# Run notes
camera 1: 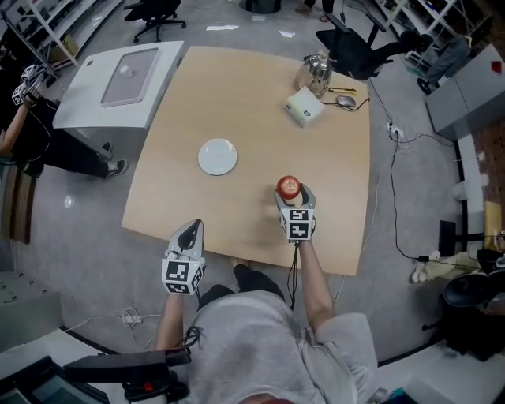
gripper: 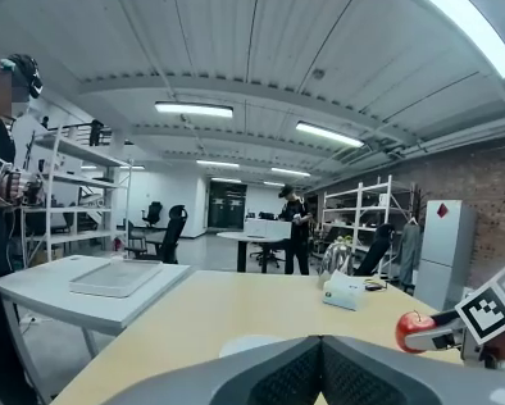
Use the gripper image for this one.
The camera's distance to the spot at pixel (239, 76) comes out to 8.4 ft.
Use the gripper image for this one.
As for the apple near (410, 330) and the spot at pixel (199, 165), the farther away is the spot at pixel (199, 165).
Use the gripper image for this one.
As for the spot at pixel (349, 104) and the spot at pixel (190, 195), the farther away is the spot at pixel (190, 195).
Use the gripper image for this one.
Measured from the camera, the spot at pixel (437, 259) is 5.2 ft away.
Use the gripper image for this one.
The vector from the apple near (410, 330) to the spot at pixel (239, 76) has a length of 10.0 ft.
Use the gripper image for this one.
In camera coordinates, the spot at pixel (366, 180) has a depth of 14.1 ft.
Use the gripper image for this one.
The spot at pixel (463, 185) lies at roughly 5.7 ft from the camera.
